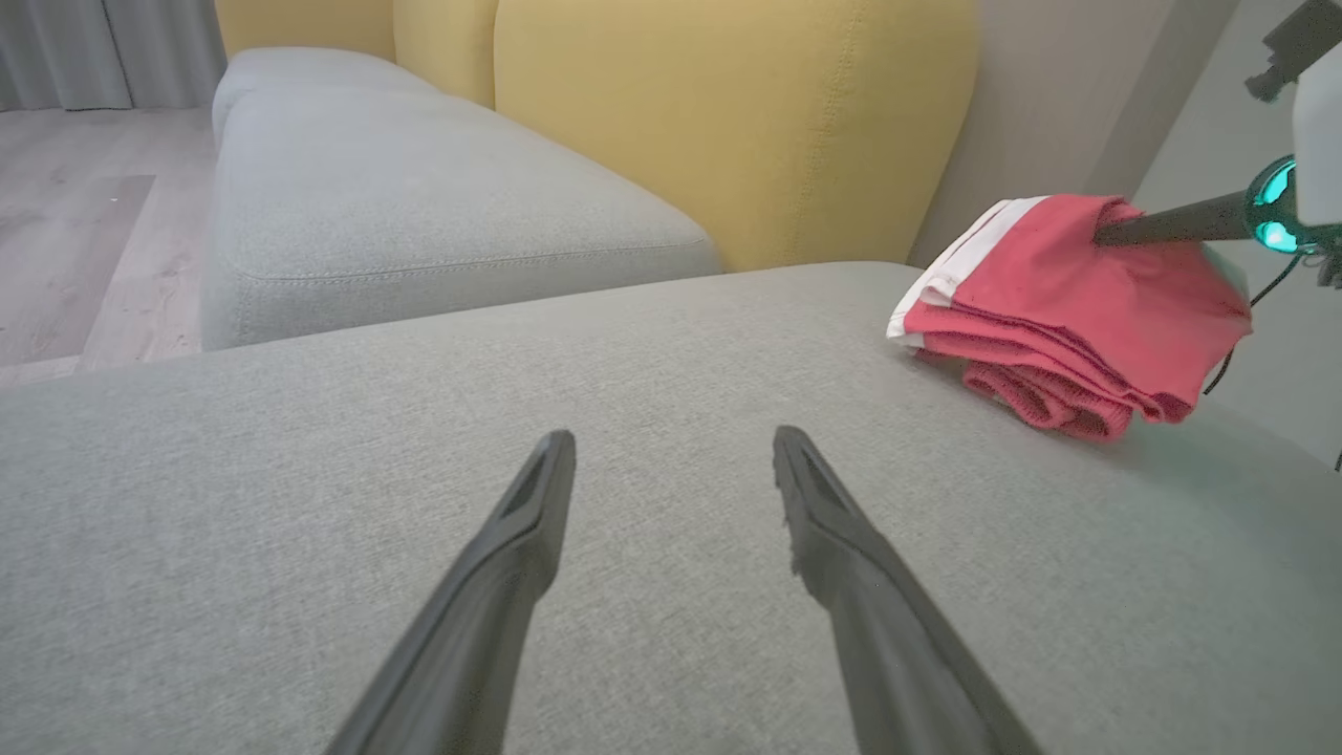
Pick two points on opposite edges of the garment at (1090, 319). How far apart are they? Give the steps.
Real size ~ 15.3 cm
Edge pixels: (959, 237), (1202, 389)
Size in pixels = sqrt((1202 - 959)**2 + (389 - 237)**2) = 287 px
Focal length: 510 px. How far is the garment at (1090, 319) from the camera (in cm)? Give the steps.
Depth = focal length * real size / size in pixels = 510 * 15.3 / 287 = 27.2 cm
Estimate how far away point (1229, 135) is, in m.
0.679
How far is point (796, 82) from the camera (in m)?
0.599
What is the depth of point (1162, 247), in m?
0.289
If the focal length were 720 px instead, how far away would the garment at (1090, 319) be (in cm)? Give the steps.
Depth = focal length * real size / size in pixels = 720 * 15.3 / 287 = 38.4 cm
